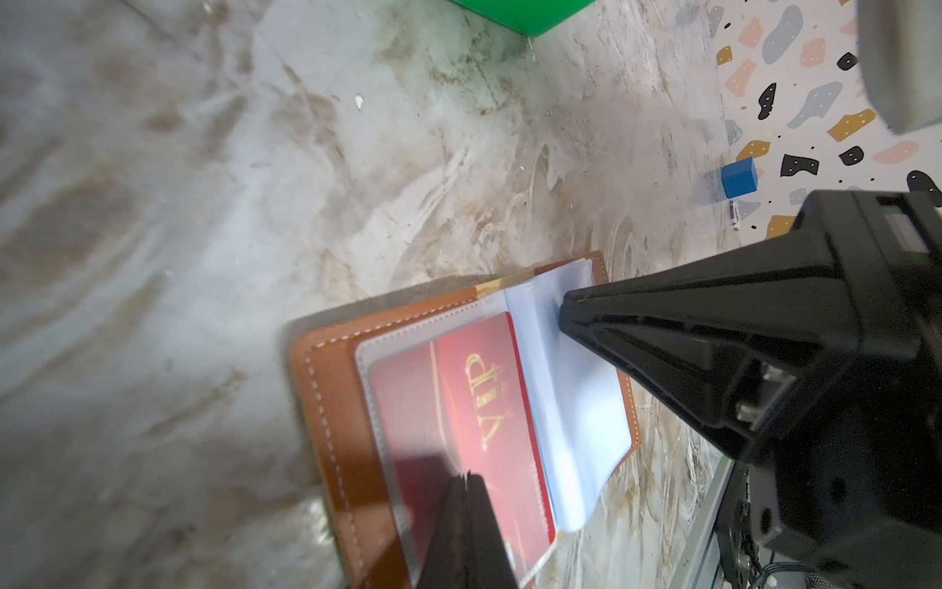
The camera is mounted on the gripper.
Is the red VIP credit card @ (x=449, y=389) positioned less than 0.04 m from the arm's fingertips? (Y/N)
Y

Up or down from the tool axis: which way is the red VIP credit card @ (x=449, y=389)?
up

